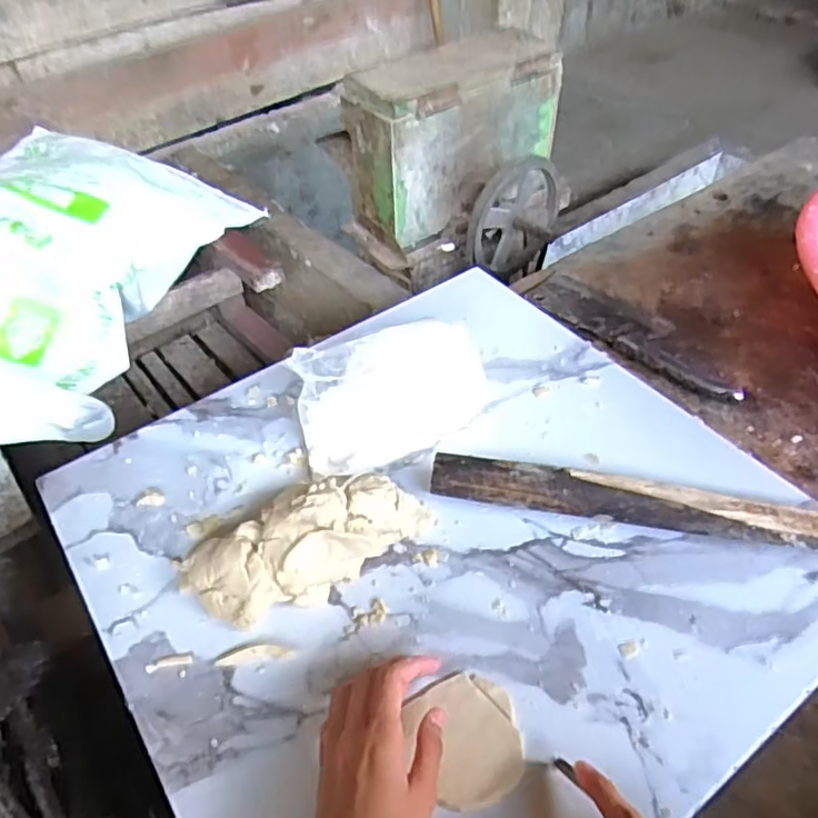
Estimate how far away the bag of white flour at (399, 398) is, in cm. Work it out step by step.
Opposite edges: (298, 419), (485, 374)
Real span ~ 16.5 cm
Span in the image = sqrt((485 - 298)**2 + (419 - 374)**2) = 192 px
Focal length ~ 680 px
Depth = focal length * real span / span in the image = 680 * 16.5 / 192 = 58.4 cm
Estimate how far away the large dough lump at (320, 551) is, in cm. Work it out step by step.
Opposite edges: (199, 602), (415, 495)
Real span ~ 17.5 cm
Span in the image = sqrt((415 - 199)**2 + (602 - 495)**2) = 241 px
Depth = focal length * real span / span in the image = 680 * 17.5 / 241 = 49.4 cm
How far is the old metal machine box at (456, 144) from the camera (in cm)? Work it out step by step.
Opposite edges: (340, 101), (559, 101)
Real span ~ 35.6 cm
Span in the image = 559 - 340 = 219 px
Depth = focal length * real span / span in the image = 680 * 35.6 / 219 = 110.5 cm
